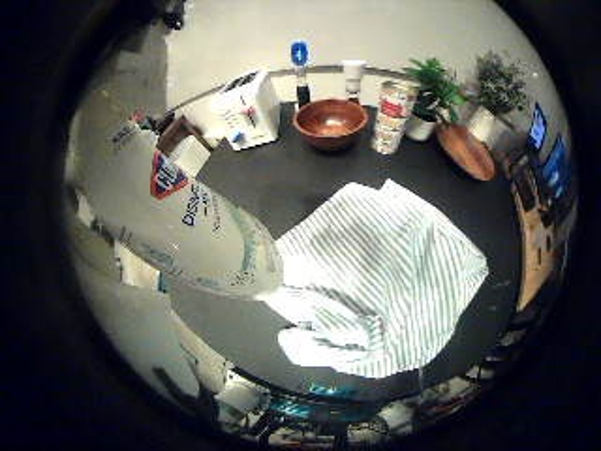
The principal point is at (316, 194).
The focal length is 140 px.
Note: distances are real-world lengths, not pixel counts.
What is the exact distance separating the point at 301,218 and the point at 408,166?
306mm

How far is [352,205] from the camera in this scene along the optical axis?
27.7cm

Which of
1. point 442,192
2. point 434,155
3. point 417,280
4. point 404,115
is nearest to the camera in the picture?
point 417,280

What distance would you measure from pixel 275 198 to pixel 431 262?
0.344m

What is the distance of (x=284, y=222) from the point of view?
0.296 m

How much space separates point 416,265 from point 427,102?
1.387 ft

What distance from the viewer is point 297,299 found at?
20.4 cm

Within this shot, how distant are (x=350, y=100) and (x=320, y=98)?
235 millimetres

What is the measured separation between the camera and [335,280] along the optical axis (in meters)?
0.220

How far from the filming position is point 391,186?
287 mm

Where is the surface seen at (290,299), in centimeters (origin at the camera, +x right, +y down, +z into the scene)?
(-5.1, 19.1, 20.7)

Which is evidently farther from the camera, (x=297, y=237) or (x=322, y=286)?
(x=297, y=237)

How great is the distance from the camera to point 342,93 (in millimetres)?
516

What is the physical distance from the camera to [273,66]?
0.454 meters

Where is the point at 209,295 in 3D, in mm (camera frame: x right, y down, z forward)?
(-254, 243, 220)

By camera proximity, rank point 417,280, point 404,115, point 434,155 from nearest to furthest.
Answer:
point 417,280
point 404,115
point 434,155

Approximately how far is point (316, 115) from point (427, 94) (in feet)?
1.106

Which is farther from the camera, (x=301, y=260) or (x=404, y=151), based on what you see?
(x=404, y=151)

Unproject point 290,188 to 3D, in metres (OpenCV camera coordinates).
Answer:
(-0.070, -0.005, 0.336)

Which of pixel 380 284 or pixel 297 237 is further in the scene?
pixel 297 237

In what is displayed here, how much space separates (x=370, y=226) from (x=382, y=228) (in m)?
0.021

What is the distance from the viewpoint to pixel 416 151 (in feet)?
1.178

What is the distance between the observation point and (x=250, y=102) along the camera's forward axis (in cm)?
30.1
